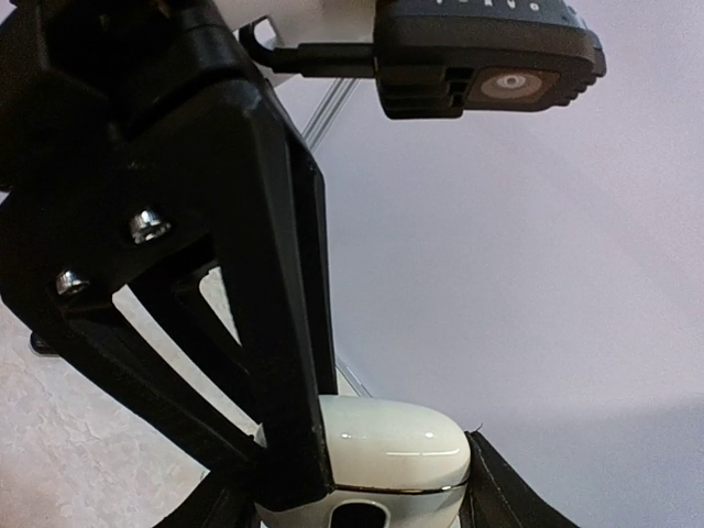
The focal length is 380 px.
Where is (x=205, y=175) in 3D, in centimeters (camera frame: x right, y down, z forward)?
(-2.1, -1.2, 4.9)

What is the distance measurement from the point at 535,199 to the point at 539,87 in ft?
1.56

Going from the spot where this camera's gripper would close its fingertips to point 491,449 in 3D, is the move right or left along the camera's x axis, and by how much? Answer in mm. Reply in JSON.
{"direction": "right", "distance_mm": 32}

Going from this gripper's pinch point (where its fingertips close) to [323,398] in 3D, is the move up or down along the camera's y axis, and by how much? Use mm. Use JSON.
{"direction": "up", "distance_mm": 22}

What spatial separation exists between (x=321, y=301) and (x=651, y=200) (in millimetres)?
519

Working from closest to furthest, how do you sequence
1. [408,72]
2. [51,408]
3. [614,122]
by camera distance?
[408,72] → [51,408] → [614,122]

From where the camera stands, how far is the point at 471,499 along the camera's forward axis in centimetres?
7.7

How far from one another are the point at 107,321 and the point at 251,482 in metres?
0.04

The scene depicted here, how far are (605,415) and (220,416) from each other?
0.56 metres

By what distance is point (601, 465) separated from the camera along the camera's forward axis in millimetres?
424

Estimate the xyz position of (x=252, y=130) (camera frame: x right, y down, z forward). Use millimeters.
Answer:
(-14, -18, 48)

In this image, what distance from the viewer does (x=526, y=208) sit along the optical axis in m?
0.51

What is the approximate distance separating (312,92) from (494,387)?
24.37 inches

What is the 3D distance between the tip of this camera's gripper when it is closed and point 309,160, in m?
0.08

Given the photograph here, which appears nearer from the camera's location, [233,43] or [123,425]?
[233,43]

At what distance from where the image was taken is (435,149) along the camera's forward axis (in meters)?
0.59

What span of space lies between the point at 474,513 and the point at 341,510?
0.111 ft

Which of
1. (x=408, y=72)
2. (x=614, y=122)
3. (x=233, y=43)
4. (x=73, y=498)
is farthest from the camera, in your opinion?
(x=614, y=122)

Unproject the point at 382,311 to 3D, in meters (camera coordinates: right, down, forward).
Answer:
(0.051, 0.087, 0.658)

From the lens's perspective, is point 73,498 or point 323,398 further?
point 73,498

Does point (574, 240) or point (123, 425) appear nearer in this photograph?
point (123, 425)

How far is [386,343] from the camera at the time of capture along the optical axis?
2.143ft

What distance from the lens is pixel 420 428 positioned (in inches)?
2.95

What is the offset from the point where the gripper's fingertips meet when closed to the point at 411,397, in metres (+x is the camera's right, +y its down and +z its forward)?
(0.101, 0.183, 0.530)

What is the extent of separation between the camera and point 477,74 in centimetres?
7.4

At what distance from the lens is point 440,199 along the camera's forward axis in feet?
1.93

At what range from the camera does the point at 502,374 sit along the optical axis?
0.53 metres
